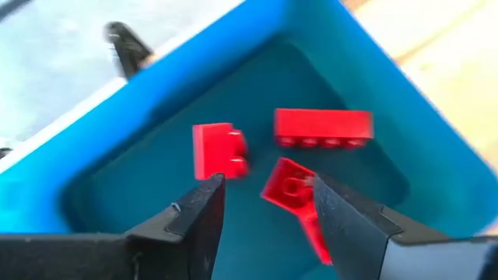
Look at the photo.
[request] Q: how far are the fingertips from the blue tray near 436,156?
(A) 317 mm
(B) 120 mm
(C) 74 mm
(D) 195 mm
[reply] (B)
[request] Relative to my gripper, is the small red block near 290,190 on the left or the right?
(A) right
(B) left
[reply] (A)
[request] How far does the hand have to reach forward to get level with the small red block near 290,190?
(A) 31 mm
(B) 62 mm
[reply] (B)
